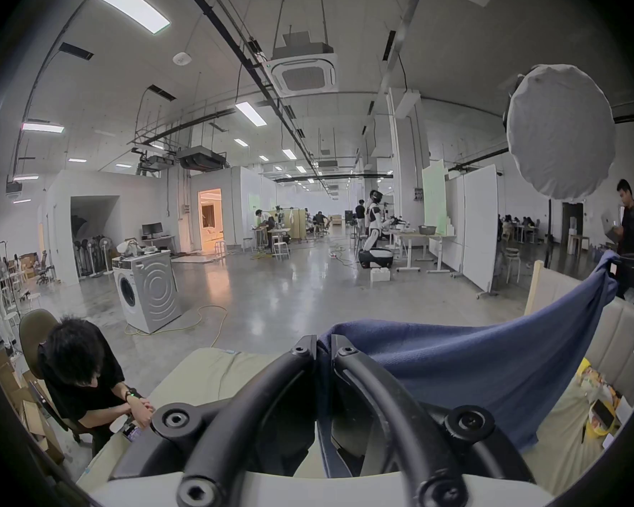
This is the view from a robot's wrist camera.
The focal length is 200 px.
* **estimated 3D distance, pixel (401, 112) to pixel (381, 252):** 3.23 meters.
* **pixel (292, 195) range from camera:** 7.16 meters.
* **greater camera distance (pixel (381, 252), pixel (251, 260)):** Pixel (251, 260).
